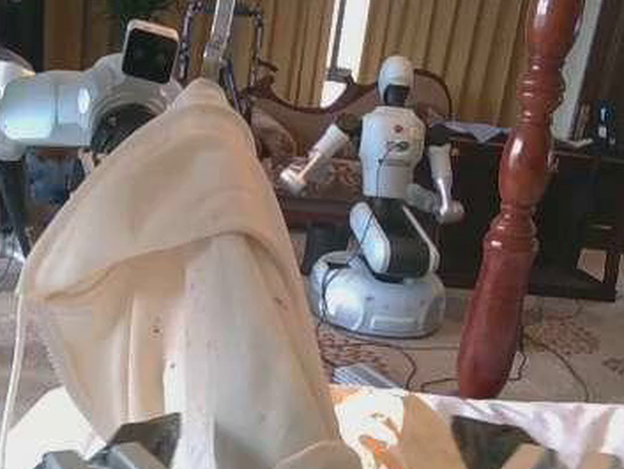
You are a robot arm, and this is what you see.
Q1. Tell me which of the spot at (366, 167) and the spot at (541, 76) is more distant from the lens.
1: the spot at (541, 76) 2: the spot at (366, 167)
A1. 2: the spot at (366, 167)

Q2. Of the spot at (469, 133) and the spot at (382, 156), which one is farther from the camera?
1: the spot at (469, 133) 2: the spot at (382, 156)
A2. 1: the spot at (469, 133)

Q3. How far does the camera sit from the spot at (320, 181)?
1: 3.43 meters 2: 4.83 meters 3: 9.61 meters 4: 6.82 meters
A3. 1: 3.43 meters

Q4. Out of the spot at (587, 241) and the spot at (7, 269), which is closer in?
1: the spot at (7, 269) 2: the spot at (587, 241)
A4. 1: the spot at (7, 269)

